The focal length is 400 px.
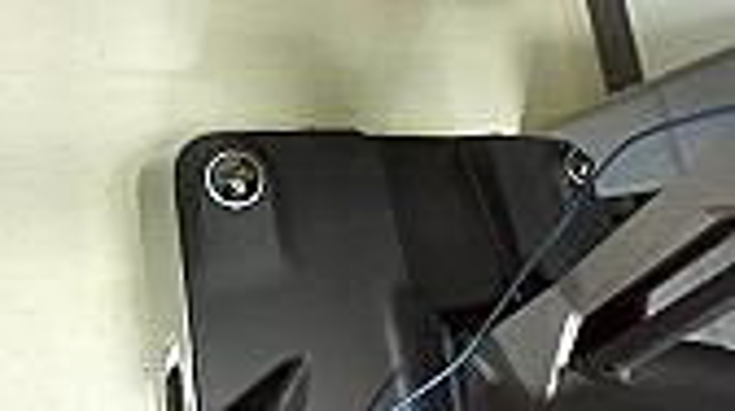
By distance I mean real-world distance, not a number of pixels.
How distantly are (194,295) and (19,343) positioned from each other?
373mm

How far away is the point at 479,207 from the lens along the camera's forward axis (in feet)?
1.901

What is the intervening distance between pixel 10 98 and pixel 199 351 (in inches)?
20.02

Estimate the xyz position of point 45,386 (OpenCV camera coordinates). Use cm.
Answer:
(-43.3, 24.5, 53.3)

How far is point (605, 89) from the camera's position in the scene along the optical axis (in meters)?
1.347

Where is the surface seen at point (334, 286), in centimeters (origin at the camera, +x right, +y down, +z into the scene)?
(-3.3, 8.2, 40.1)

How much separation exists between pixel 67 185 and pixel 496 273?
62.7 centimetres

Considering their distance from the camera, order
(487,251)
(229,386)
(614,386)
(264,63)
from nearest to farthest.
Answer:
(614,386) → (229,386) → (487,251) → (264,63)

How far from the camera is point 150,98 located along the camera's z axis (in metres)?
0.646

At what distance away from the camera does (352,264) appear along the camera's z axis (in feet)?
1.356

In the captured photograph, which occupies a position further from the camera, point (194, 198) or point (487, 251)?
point (487, 251)

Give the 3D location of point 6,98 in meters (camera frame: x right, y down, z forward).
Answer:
(-0.512, -0.152, 0.562)

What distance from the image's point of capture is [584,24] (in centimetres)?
132.8

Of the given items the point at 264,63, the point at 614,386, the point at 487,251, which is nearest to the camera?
the point at 614,386

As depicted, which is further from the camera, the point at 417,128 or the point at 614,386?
the point at 417,128

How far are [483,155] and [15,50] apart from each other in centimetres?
69.9

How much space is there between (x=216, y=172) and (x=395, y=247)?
200 mm

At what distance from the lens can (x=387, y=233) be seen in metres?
0.438

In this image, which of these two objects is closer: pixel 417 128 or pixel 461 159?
pixel 461 159

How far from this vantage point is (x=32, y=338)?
53.5 centimetres

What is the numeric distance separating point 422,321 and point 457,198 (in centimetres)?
22.1

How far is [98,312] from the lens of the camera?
569 millimetres

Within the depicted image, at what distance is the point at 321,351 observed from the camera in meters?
0.379
